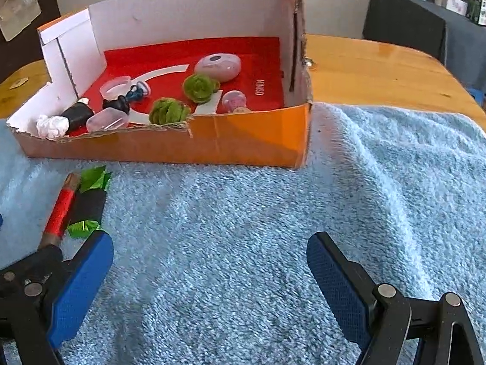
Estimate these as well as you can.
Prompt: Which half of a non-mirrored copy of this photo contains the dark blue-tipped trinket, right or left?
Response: left

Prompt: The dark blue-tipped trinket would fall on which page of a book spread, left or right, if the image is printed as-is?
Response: left

